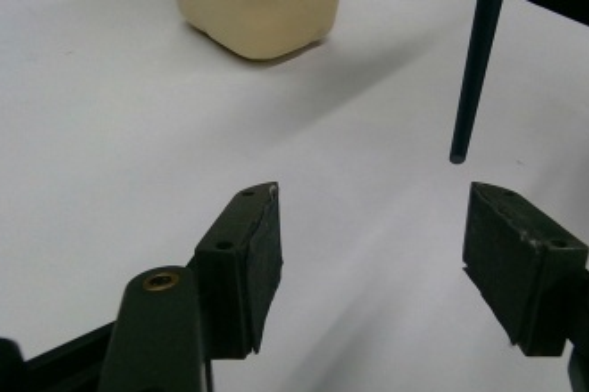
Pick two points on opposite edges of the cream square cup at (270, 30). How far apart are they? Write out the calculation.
Real size ≈ 8.5 cm
Edge pixels: (197, 30), (331, 30)
Apparent size = 331 − 197 = 134 px
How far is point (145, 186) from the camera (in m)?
0.166
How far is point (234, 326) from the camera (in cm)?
7.6
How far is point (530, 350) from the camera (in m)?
0.081
